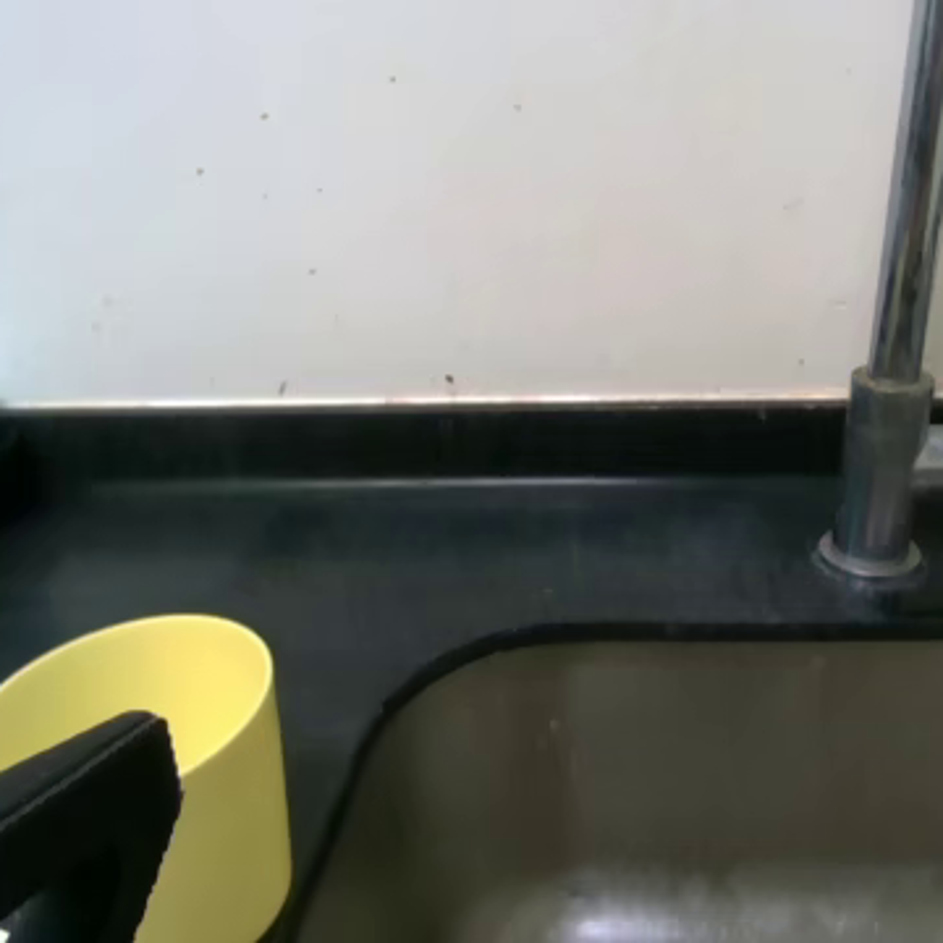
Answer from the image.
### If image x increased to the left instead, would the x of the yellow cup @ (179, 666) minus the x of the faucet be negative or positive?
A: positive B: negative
A

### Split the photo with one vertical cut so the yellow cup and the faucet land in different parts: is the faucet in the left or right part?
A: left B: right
B

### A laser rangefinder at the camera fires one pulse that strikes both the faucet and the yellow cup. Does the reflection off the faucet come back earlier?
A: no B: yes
A

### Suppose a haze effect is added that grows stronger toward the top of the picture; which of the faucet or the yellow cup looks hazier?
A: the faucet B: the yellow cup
A

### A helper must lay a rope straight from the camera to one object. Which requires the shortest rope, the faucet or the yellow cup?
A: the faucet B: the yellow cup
B

